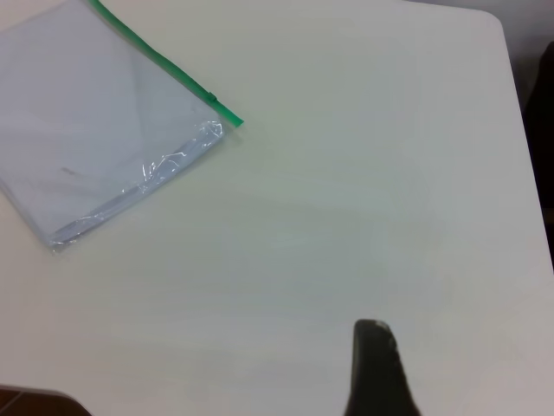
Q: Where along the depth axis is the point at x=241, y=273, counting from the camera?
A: Looks like 484 mm.
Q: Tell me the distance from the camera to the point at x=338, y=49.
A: Its depth is about 637 mm.
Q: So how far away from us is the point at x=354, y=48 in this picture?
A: Estimated at 640 mm.
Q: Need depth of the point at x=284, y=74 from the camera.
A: Estimated at 610 mm.
